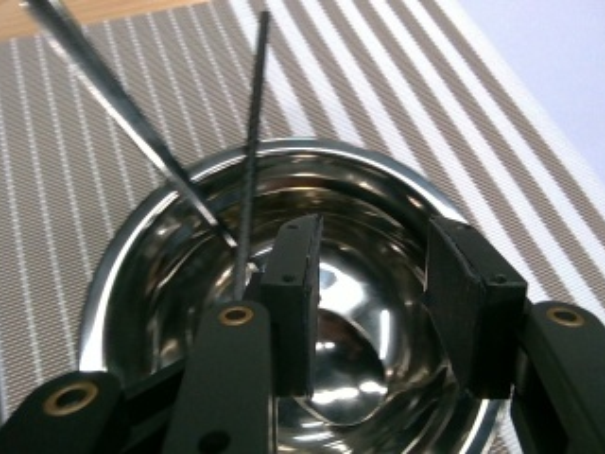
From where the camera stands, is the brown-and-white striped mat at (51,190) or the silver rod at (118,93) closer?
It looks like the silver rod is nearer.
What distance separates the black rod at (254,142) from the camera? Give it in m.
It's 0.161 meters away.
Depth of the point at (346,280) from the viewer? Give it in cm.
The camera is 18.2 centimeters from the point at (346,280).
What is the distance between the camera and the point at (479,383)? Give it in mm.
That's 77 millimeters.
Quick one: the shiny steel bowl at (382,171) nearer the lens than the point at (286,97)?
yes
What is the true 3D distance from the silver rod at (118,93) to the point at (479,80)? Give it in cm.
20.8 centimeters
